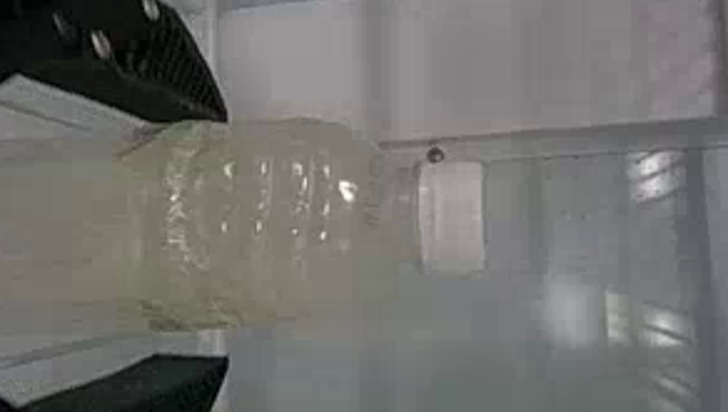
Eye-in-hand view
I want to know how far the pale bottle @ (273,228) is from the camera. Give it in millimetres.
152 mm
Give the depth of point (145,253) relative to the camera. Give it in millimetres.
159 mm
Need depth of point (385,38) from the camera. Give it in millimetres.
300 mm
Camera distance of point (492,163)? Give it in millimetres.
301 mm
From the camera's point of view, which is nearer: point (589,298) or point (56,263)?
point (56,263)
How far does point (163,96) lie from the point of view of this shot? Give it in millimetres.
161 mm
